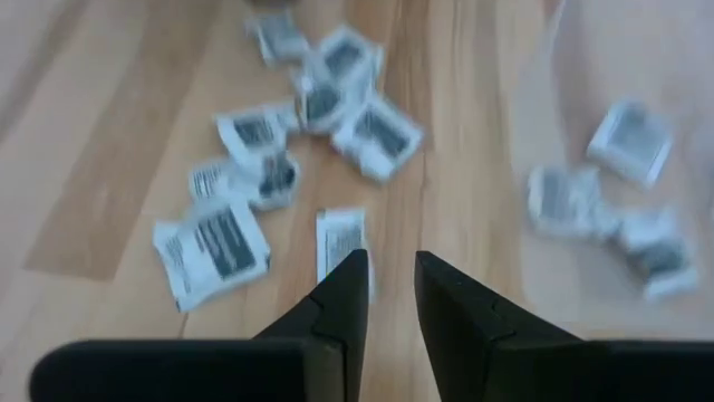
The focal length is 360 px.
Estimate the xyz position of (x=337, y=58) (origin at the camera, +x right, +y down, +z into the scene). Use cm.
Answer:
(-1.4, -10.4, 26.3)

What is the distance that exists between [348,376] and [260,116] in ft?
0.656

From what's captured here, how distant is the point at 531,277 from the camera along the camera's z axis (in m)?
0.217

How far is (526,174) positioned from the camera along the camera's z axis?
24.5cm

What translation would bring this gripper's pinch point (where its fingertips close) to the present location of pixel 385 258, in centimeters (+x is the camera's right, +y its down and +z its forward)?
(0.6, 1.5, 10.3)

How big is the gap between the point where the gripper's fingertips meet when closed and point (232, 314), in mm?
118

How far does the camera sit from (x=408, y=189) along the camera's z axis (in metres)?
0.232

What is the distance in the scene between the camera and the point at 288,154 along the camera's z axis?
8.91 inches

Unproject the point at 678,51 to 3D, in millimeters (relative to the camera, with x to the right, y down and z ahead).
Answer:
(281, -130, 313)

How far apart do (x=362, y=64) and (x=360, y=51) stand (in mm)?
13

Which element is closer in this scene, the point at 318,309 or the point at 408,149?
the point at 318,309

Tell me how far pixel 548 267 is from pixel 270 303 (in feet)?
0.546

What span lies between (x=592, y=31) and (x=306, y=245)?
310 mm

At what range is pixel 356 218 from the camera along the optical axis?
219mm

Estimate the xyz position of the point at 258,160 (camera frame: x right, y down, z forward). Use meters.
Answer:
(-0.058, -0.025, 0.215)

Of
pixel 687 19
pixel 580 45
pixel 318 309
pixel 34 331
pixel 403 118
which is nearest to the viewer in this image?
pixel 318 309

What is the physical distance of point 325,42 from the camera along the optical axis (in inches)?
10.60

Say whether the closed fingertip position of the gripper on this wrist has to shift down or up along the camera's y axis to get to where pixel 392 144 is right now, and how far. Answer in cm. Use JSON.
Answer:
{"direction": "up", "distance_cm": 5.6}

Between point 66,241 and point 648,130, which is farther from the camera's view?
point 648,130

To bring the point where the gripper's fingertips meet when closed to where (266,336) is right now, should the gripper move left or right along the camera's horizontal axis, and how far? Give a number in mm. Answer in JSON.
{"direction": "left", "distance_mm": 25}

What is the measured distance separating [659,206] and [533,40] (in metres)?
0.159

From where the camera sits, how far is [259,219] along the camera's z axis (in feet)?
0.698

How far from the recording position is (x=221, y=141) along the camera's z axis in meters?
0.230

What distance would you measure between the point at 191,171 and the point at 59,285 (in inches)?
3.48

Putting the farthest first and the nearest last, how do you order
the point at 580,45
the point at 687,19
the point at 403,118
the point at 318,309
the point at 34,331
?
the point at 687,19, the point at 580,45, the point at 403,118, the point at 34,331, the point at 318,309

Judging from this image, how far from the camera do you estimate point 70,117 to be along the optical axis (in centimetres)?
22.5

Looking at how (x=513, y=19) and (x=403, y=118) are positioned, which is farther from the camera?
(x=513, y=19)
